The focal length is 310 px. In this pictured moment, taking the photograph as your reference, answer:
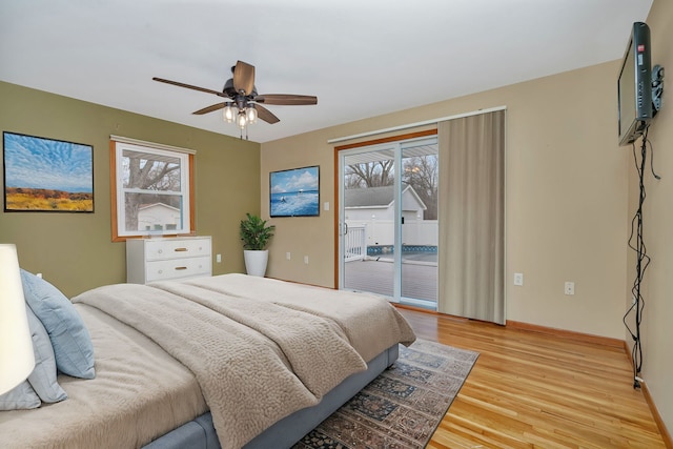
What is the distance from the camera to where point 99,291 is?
6.64 feet

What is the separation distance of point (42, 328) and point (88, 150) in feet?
11.1

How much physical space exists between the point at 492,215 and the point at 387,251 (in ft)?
4.69

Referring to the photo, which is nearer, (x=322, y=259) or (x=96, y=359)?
(x=96, y=359)

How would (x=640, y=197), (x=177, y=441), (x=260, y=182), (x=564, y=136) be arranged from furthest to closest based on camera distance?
(x=260, y=182), (x=564, y=136), (x=640, y=197), (x=177, y=441)

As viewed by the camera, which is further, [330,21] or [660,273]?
[330,21]

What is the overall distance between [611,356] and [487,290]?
3.39ft

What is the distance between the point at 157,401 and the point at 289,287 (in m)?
1.41

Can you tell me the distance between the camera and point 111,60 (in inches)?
104

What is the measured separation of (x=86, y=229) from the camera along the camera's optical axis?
361 centimetres

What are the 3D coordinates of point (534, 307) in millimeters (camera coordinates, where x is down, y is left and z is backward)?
(790, -1885, -2980)

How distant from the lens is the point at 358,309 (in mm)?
1908

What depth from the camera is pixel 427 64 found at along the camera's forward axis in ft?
8.96

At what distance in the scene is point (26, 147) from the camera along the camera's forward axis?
10.5 ft

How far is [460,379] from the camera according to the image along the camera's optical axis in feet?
6.83

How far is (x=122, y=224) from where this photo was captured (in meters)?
3.93

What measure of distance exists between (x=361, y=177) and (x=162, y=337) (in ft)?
11.1

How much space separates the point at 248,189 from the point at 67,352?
4429mm

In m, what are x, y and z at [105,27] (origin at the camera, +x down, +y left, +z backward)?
(-1.38, 1.62, -2.20)

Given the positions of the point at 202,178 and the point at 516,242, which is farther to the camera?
the point at 202,178

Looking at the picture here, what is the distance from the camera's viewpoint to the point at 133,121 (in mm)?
3963

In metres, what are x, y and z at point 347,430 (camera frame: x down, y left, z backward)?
(1.04, -0.06, -1.58)

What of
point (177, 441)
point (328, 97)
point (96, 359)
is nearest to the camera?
point (177, 441)
